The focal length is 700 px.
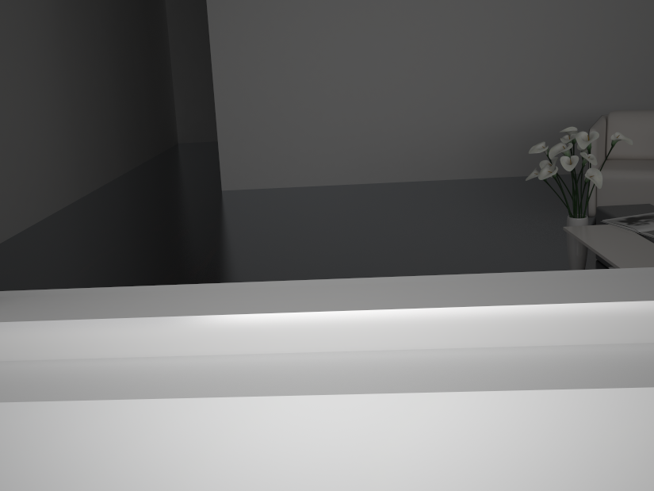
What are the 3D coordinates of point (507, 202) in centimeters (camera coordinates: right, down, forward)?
(144, -35, 563)

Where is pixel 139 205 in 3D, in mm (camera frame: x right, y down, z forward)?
(-1709, -367, 6305)

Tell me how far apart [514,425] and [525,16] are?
18.4 ft

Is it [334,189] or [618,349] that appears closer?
[618,349]

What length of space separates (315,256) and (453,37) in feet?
9.71

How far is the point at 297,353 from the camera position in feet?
3.30

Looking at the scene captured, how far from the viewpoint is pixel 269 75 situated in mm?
6436

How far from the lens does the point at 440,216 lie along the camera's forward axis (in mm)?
5318

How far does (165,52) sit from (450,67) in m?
5.21

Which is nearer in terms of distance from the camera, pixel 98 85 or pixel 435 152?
pixel 435 152

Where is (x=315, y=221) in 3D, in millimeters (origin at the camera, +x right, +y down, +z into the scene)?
(-92, -184, 5355)

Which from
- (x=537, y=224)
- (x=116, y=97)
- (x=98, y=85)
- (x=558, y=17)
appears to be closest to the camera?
(x=537, y=224)

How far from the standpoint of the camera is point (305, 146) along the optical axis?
661 centimetres

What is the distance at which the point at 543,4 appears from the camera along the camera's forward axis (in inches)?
244

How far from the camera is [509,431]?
138 centimetres

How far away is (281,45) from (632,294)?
18.9 ft

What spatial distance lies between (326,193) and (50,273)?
2683mm

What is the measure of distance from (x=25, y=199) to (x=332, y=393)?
5.37 meters

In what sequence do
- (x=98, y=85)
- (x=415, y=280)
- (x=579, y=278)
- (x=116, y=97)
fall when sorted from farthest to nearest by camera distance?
(x=116, y=97) > (x=98, y=85) > (x=415, y=280) > (x=579, y=278)

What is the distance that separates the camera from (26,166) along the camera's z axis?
563cm

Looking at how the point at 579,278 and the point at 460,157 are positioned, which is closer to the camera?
the point at 579,278

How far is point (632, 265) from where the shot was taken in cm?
303

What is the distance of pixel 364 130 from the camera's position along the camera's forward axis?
656 centimetres
